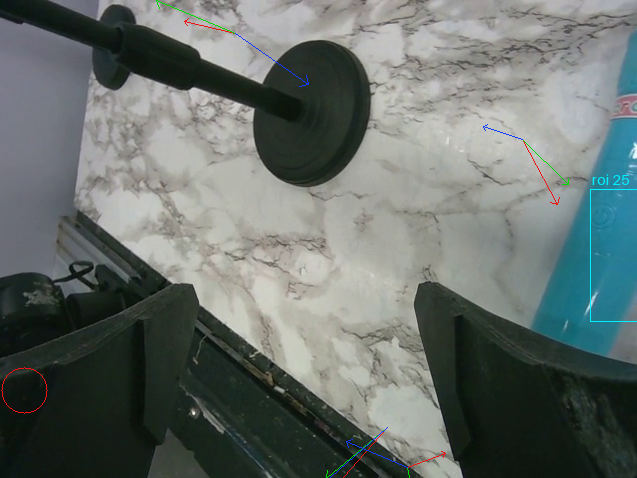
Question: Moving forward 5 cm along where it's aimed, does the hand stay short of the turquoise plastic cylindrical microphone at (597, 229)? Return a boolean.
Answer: False

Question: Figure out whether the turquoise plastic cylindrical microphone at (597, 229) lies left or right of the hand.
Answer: right

